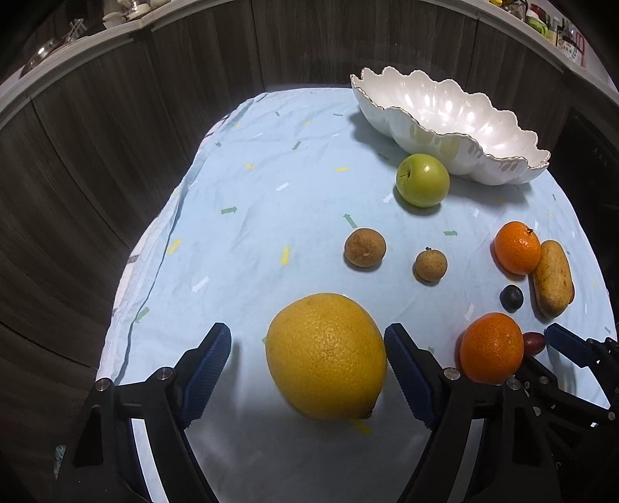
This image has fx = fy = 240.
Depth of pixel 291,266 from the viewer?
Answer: approx. 16.2 cm
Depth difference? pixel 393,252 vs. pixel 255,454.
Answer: approx. 7.0 cm
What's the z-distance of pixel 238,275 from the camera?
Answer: approx. 15.8 cm
